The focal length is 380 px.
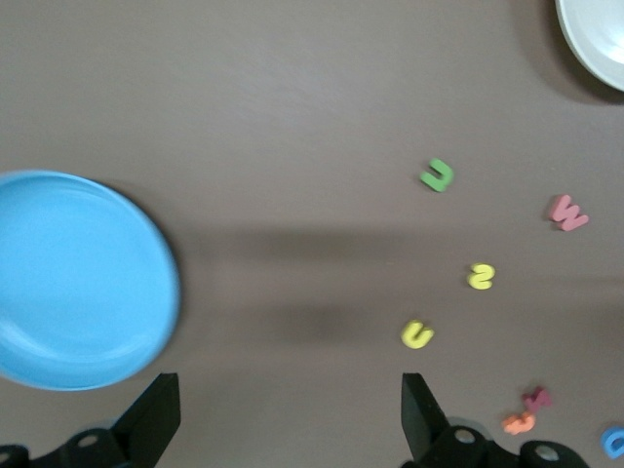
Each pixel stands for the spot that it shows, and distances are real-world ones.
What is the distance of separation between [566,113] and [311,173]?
237 mm

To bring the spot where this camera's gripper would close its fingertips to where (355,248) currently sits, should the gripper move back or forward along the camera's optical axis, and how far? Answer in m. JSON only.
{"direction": "forward", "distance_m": 0.190}

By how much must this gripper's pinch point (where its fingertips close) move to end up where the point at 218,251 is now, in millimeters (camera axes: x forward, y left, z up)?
(183, 78, 51)

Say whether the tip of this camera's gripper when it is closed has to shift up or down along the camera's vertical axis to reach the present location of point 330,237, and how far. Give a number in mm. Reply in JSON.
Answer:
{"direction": "up", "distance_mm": 63}

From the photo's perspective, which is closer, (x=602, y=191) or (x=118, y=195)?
(x=118, y=195)

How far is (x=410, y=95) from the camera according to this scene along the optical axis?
32.9 centimetres

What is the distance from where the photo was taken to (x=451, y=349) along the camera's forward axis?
0.381m

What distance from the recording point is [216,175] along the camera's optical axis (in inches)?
13.15

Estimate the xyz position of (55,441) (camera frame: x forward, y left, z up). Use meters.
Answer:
(0.378, 0.262, -0.205)

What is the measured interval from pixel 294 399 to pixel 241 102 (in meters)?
0.289

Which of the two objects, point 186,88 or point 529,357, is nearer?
point 186,88

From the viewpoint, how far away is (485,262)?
0.364 metres

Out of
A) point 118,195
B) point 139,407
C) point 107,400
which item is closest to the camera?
point 139,407

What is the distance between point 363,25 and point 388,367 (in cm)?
31.7

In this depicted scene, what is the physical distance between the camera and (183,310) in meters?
0.357

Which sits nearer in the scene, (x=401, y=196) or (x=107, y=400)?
(x=401, y=196)

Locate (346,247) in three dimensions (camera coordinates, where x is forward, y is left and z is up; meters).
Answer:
(0.353, -0.029, -0.008)

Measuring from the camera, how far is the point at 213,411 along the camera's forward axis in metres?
0.381

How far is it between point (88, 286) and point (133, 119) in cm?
15.6

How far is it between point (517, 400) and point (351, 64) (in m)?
0.377

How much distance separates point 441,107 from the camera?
33.3 cm

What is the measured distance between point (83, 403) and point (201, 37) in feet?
1.188

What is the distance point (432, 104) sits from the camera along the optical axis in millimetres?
332

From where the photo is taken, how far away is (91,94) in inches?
12.41

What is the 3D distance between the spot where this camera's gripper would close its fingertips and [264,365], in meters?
0.222

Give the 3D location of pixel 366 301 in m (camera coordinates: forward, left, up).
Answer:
(0.365, -0.049, -0.061)

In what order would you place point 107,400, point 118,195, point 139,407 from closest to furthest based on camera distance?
1. point 139,407
2. point 118,195
3. point 107,400
